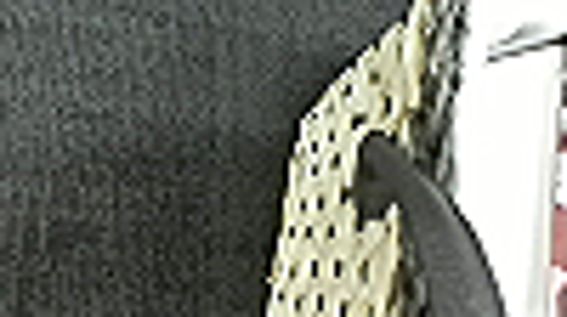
how far the point at (240, 234) from the point at (76, 166)
[inches] Return JSON.
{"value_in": 4}
Is the point at (240, 234) nearer the camera than the point at (354, 8), or is it the reverse? Return JSON.
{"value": "point at (240, 234)"}
The point at (2, 240) closer than the point at (116, 19)? Return JSON.
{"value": true}
